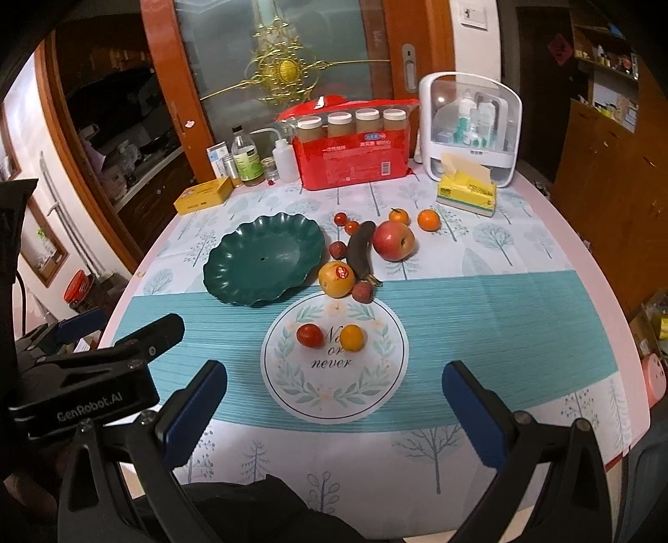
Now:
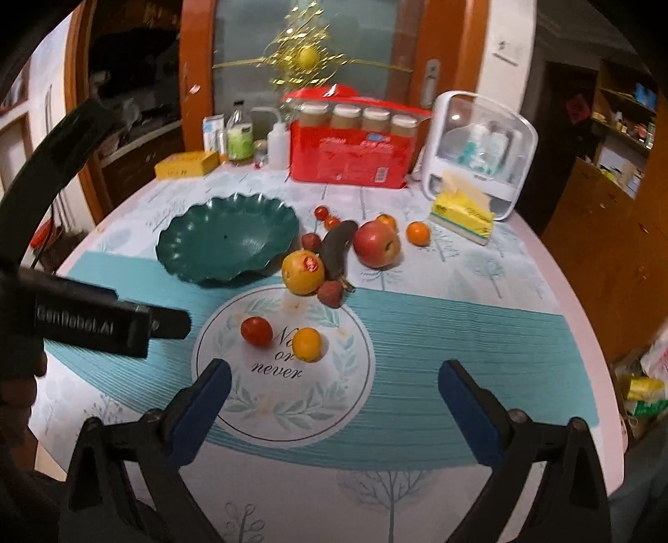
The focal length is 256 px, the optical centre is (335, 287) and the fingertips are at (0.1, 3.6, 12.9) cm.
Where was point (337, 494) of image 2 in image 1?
[391, 452]
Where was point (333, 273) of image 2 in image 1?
[362, 274]
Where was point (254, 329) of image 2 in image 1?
[307, 334]
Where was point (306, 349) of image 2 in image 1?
[351, 342]
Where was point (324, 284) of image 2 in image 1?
[356, 285]
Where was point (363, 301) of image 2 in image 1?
[390, 292]
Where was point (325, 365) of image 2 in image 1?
[368, 352]
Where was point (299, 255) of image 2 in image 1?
[331, 267]
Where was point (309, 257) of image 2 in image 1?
[339, 267]
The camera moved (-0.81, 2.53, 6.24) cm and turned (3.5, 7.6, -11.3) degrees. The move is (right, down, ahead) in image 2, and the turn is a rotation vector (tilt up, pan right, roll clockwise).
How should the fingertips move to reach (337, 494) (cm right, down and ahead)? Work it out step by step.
In image 1: (391, 452)
Lens distortion: too large to triangulate
Estimated depth ≈ 16.9 cm
Right of the camera ≈ 0.2 cm
Down from the camera ≈ 18.1 cm
From the fingertips = (right, down, depth) - fingertips = (0.2, 18.1, 16.9) - (0.1, 3.6, 12.9) = (0.1, 14.5, 4.0) cm
Would closing now pinch that exact spot? no
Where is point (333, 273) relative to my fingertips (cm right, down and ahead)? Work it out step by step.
In image 1: (362, 274)
Lens distortion: small
Corrected for the turn = (362, 274) rotated by (-3.5, -7.6, 11.3) degrees = (329, 292)
Disparity in y = 292 - 273 = 19 px
Pixels from centre = 292 - 287 = 5 px
Depth = (focal length × move down - pixels from centre × move ahead) / disparity = (256 × 2.53 - 5 × 6.24) / 19 = (647.68 - 31.2) / 19 = 616.48 / 19 = 32.4 cm
Right of the camera = (x - centre x) × depth / focal length = (333 - 335) × 32.4 / 256 = -0.3 cm
Down from the camera = (y - centre y) × depth / focal length = (273 - 287) × 32.4 / 256 = -1.8 cm
From the fingertips = (right, down, depth) - fingertips = (-0.3, -1.8, 32.4) - (0.1, 3.6, 12.9) = (-0.4, -5.4, 19.5) cm
Would closing now pinch that exact spot? no
